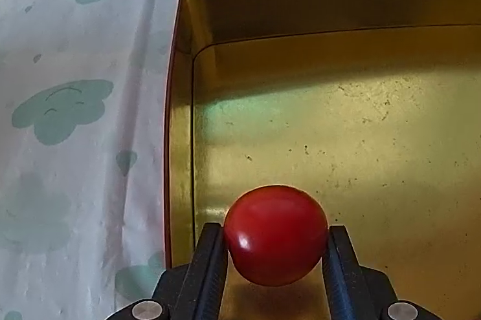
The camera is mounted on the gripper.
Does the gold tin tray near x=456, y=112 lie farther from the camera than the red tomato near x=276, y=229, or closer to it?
farther
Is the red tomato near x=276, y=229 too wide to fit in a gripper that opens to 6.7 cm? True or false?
false
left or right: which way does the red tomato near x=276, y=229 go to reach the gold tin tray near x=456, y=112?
right
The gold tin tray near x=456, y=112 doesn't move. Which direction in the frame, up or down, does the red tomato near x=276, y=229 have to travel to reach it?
up
